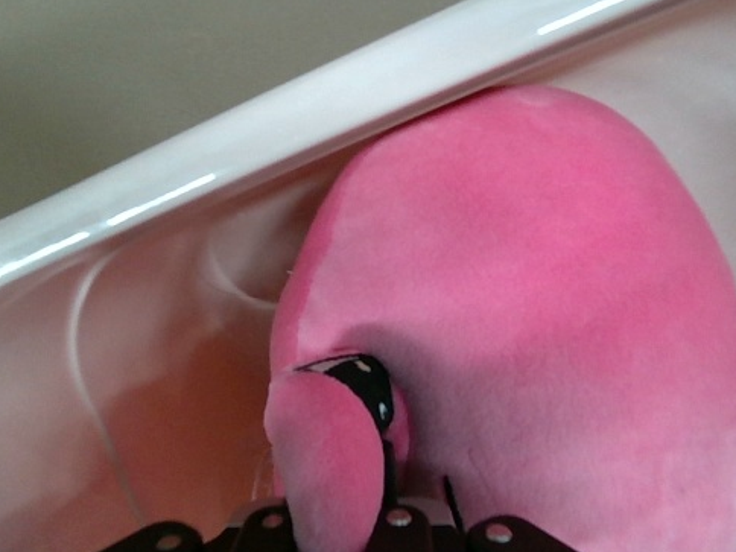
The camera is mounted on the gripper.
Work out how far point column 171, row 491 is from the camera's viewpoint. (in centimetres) 21.2
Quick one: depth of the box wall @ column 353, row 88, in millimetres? 110
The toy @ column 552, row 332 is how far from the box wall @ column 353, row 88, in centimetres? 8.2
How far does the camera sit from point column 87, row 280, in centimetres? 18.3
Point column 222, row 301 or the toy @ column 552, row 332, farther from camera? point column 222, row 301
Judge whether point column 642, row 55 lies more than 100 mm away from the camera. Yes.
